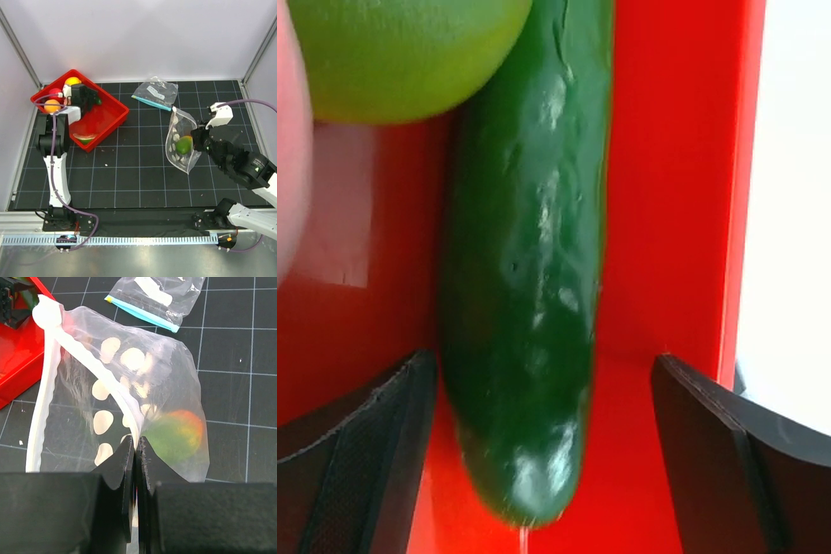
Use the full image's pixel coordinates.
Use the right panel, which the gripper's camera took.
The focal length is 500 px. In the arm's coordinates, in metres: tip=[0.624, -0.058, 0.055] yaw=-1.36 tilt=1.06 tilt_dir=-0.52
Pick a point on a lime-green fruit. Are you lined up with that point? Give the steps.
Lime-green fruit: at (401, 51)
Where the gripper would land, going straight down: (542, 366)
Error right in the picture ≈ -0.061 m
Error up in the picture ≈ 0.068 m
Picture right, in the arm's axes = (cos(yaw), sin(yaw)) = (cos(-1.36), sin(-1.36)) = (0.209, -0.978)
Picture up, in the arm's axes = (-sin(yaw), cos(yaw)) = (0.978, 0.209)
Move = error right * picture right + error up * picture up = -0.061 * (0.209, -0.978) + 0.068 * (0.978, 0.209) = (0.054, 0.074) m
New position = tip + move = (0.624, -0.058) + (0.054, 0.074) = (0.678, 0.016) m
Distance to move = sqrt(0.054^2 + 0.074^2) = 0.092 m
Lined up (within 0.02 m)? 0.092 >= 0.02, so no
